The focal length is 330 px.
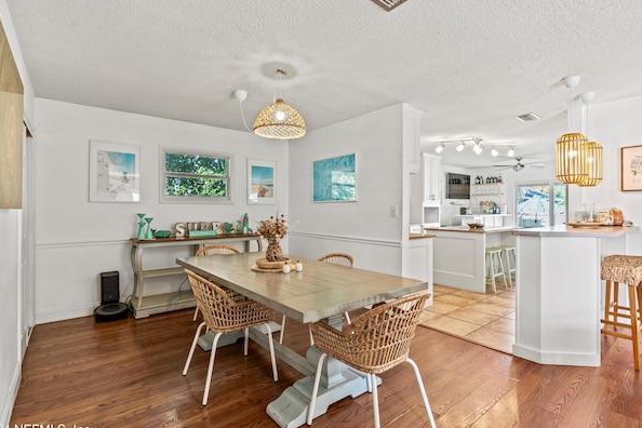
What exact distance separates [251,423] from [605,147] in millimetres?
4415

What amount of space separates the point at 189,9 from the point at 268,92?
4.61ft

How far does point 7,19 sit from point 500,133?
5702mm

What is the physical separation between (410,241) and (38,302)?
4139mm

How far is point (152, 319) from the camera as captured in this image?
3639 mm

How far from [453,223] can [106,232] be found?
290 inches

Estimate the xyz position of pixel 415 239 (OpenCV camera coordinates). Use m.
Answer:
(1.14, 0.31, 4.00)

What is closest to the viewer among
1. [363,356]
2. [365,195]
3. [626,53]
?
[363,356]

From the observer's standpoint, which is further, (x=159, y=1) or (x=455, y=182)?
(x=455, y=182)

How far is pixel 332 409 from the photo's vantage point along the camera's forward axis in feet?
6.62

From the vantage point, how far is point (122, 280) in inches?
158

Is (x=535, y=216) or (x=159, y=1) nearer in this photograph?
(x=159, y=1)

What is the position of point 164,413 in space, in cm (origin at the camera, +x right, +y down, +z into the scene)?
(-94, 120, 197)

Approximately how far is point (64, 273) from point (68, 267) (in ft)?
0.26

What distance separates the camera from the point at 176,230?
4334 mm

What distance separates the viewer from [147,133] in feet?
13.7

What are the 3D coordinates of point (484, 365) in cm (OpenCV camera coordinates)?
(129, 120, 261)

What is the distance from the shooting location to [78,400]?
210cm

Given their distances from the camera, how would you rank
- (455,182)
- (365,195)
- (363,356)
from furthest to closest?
(455,182) → (365,195) → (363,356)

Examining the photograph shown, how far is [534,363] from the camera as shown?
8.67 ft

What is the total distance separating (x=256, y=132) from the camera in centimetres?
283

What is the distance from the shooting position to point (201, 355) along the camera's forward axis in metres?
2.76

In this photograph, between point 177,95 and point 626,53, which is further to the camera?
point 177,95
